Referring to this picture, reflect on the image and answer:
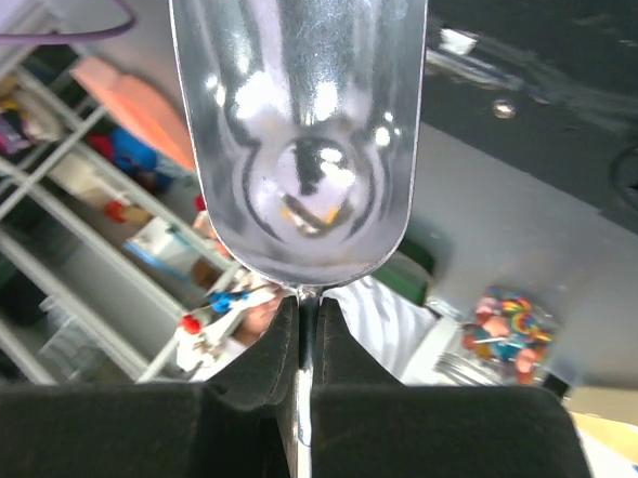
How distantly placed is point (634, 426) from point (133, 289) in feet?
7.279

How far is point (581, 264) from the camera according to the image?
0.971ft

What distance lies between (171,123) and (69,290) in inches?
75.25

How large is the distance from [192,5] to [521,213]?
0.255 metres

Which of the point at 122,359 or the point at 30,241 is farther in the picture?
the point at 30,241

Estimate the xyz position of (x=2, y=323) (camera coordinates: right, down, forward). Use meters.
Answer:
(-1.633, 0.440, 2.213)

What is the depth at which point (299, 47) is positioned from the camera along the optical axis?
0.113 m

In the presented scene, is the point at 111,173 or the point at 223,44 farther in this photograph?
the point at 111,173

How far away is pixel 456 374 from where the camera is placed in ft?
1.322

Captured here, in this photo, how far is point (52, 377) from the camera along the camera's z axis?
1998mm

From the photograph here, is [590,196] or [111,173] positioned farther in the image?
[111,173]

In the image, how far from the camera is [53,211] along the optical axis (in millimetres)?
2353

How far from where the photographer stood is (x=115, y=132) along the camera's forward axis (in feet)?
8.317

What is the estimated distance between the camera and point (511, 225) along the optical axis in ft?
1.031

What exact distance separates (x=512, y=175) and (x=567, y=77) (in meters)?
0.087

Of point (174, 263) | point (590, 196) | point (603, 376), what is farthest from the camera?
point (174, 263)

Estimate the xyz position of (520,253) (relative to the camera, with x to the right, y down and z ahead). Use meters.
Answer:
(0.165, 0.012, 0.341)

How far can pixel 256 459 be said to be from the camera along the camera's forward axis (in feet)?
0.178

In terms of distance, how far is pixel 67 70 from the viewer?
2449 mm

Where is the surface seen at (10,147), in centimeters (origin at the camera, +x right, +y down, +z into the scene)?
(-150.6, -44.6, 210.8)

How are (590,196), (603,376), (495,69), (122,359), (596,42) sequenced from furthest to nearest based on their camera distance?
(122,359) → (603,376) → (590,196) → (495,69) → (596,42)

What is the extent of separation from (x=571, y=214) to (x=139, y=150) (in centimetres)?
257.6

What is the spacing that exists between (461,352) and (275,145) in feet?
1.150
